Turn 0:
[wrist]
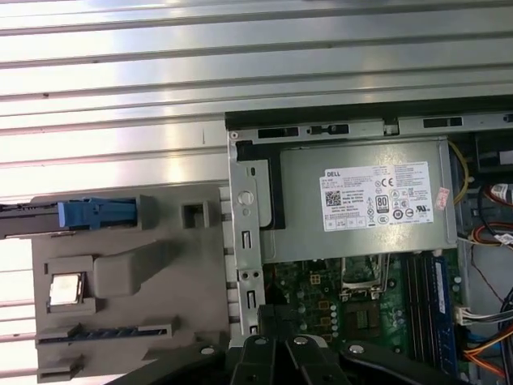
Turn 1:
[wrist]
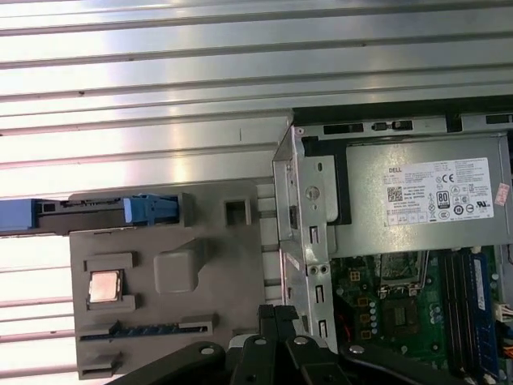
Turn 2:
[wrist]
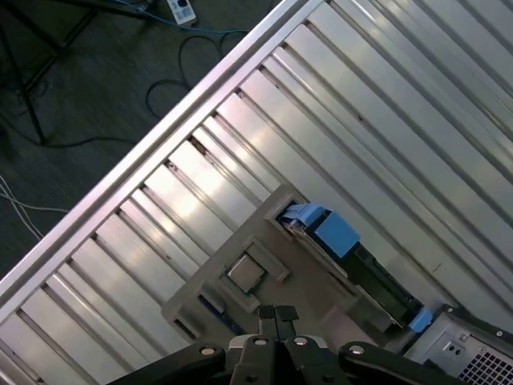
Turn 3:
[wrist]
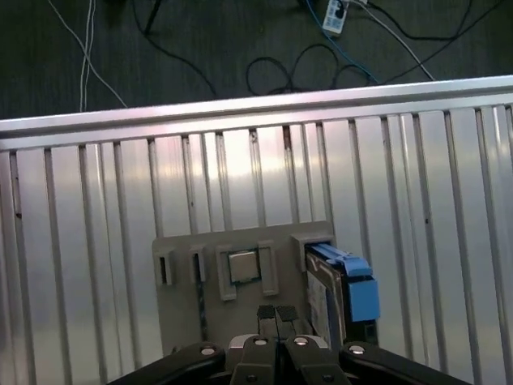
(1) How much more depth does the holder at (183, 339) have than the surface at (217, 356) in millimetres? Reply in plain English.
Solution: My estimate is 254 mm.
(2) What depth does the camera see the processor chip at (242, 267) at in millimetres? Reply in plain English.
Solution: About 356 mm.
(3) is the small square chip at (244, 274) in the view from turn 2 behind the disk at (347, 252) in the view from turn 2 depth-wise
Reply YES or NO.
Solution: YES
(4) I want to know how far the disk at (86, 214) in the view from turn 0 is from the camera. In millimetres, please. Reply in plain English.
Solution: Estimated at 227 mm.
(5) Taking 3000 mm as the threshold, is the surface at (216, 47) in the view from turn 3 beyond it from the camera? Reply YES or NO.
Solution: NO
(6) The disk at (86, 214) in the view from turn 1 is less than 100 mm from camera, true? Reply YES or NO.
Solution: NO
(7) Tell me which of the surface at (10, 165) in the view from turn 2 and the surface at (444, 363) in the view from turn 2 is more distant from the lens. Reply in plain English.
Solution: the surface at (10, 165) in the view from turn 2
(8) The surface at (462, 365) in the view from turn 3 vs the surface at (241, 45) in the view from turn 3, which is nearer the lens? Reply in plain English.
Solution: The closer one is the surface at (462, 365) in the view from turn 3.
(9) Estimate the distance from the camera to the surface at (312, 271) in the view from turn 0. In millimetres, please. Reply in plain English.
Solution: Roughly 353 mm.
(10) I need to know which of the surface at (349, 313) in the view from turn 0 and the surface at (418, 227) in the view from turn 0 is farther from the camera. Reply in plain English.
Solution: I'd go with the surface at (349, 313) in the view from turn 0.
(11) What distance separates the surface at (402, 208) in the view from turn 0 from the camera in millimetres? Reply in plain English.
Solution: The camera is 222 mm from the surface at (402, 208) in the view from turn 0.
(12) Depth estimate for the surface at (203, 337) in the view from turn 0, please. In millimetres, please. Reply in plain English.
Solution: The surface at (203, 337) in the view from turn 0 sits about 358 mm away.
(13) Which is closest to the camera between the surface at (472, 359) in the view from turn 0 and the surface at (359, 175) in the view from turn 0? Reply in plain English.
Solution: The surface at (359, 175) in the view from turn 0 sits closer.
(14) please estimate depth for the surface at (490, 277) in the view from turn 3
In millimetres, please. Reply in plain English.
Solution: Approximately 387 mm.
